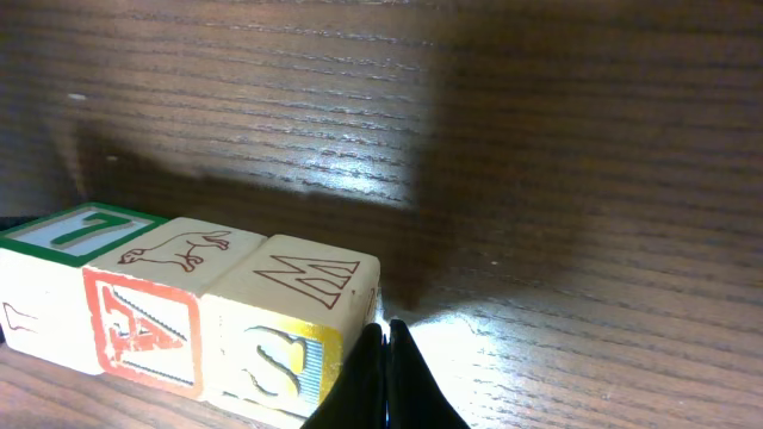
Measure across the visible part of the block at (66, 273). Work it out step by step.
Real size ≈ 4.2 cm
Edge pixels: (38, 357), (91, 203)
Size in pixels = sqrt((91 - 38)^2 + (357 - 203)^2) = 163 px
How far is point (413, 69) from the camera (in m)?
0.081
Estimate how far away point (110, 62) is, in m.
0.098
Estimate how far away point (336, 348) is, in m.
0.075
